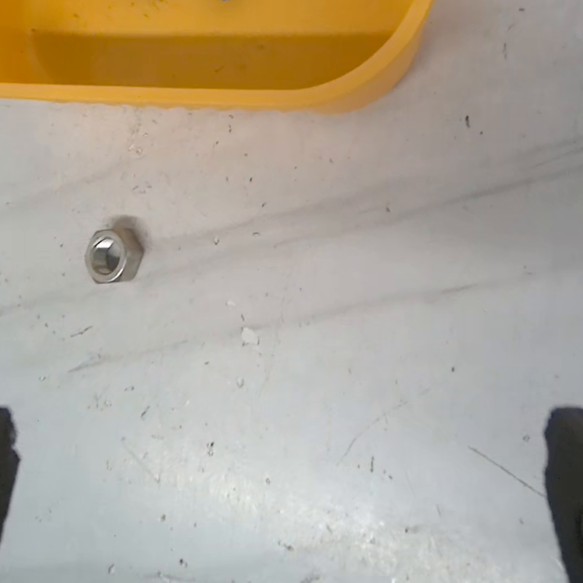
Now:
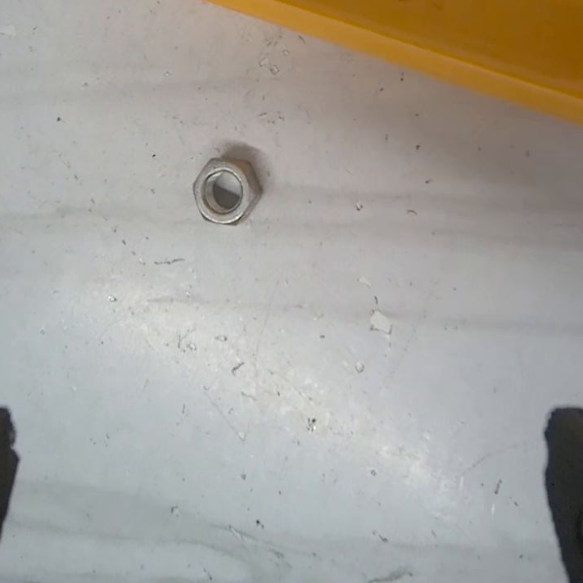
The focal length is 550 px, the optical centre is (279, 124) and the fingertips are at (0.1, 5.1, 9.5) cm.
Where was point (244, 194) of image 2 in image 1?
[122, 253]
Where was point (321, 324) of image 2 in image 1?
[204, 352]
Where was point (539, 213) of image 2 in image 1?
[350, 205]
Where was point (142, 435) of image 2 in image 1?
[77, 501]
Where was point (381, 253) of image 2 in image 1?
[240, 275]
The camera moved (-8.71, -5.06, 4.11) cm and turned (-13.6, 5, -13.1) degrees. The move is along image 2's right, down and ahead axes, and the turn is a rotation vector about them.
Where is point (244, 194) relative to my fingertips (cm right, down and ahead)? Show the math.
In image 1: (122, 253)
Lens distortion: small
Without the rotation = (122, 253) rotated by (13.6, -5, 13.1) degrees = (62, 78)
Shift in x = 62 − 244 = -182 px
Pixels from centre = 62 − 279 = -217 px
Depth = (focal length × move right − pixels from centre × move ahead) ÷ shift = (550 × (-8.71) − (-217) × 4.11) ÷ (-182) = (-4790.5 − (-891.87)) ÷ (-182) = -3898.63 ÷ (-182) = 21.4 cm
Right of the camera ≈ -1.4 cm
Down from the camera ≈ 2.5 cm
Offset = (right, down, depth) − fingertips = (-1.4, 2.5, 21.4) − (0.1, 5.1, 9.5) = (-1.5, -2.6, 11.9) cm
Is that point where the fingertips would close? no
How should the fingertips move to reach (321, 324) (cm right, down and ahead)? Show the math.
In image 1: (204, 352)
Lens distortion: small
Without the rotation = (204, 352) rotated by (13.6, -5, 13.1) degrees = (127, 187)
Shift in x = 127 − 321 = -194 px
Pixels from centre = 127 − 279 = -152 px
Depth = (focal length × move right − pixels from centre × move ahead) ÷ shift = (550 × (-8.71) − (-152) × 4.11) ÷ (-194) = (-4790.5 − (-624.72)) ÷ (-194) = -4165.78 ÷ (-194) = 21.5 cm
Right of the camera ≈ 1.6 cm
Down from the camera ≈ 7.3 cm
Offset = (right, down, depth) − fingertips = (1.6, 7.3, 21.5) − (0.1, 5.1, 9.5) = (1.5, 2.2, 12.0) cm
Is that point where the fingertips would close? no
